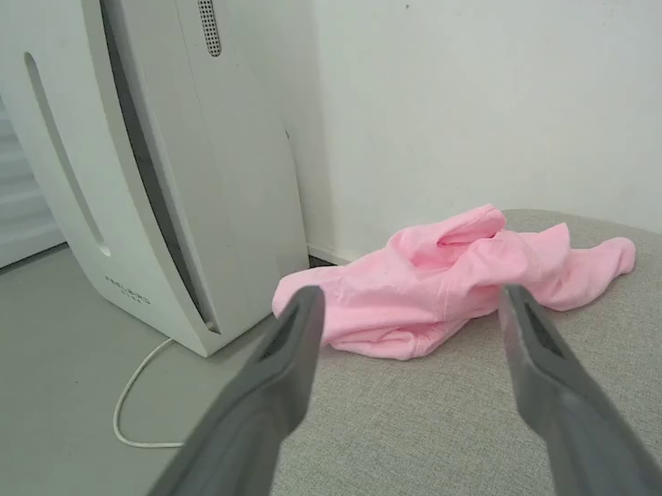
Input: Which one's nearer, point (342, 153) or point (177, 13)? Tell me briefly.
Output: Between point (177, 13) and point (342, 153), the nearer to the camera turns out to be point (177, 13).
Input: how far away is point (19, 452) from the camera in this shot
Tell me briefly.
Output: Point (19, 452) has a depth from the camera of 79.8 centimeters.
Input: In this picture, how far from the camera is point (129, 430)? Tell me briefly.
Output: The camera sees point (129, 430) at a depth of 81.0 centimeters.
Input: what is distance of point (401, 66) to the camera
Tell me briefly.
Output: The distance from the camera to point (401, 66) is 73.6 centimeters.
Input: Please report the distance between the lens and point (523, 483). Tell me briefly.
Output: In this image, the depth of point (523, 483) is roughly 22.9 centimeters.
